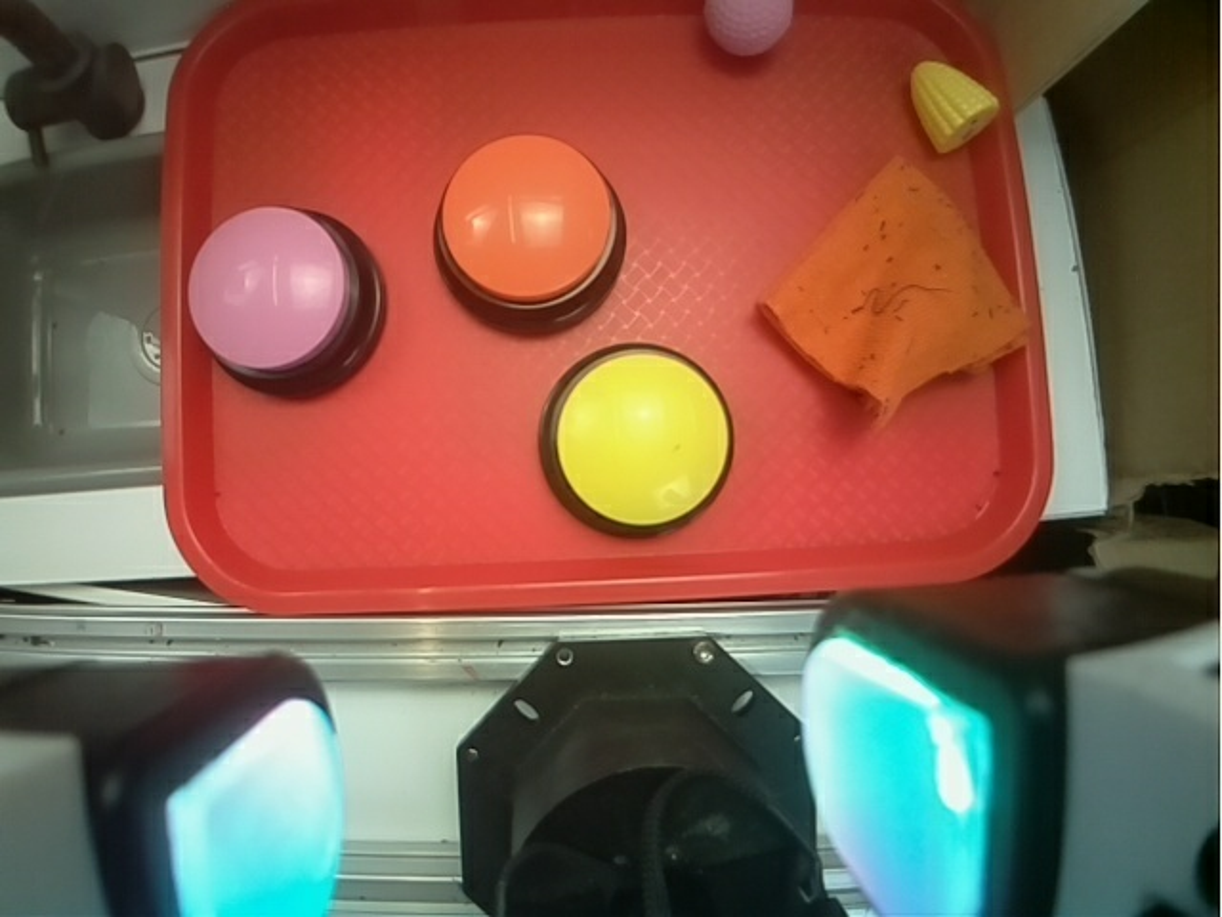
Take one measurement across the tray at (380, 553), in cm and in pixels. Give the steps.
Physical size ≈ 40.8 cm
Edge pixels: (164, 308), (1036, 302)
Size in pixels = √((1036 − 164)² + (308 − 302)²) = 872 px
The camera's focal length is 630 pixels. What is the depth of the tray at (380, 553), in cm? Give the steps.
Depth = focal length × physical size ÷ size in pixels = 630 × 40.8 ÷ 872 = 29.5 cm
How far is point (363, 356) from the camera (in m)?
0.287
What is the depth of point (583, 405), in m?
0.259
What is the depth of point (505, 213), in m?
0.259
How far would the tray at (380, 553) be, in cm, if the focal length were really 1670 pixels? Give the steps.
Depth = focal length × physical size ÷ size in pixels = 1670 × 40.8 ÷ 872 = 78.1 cm
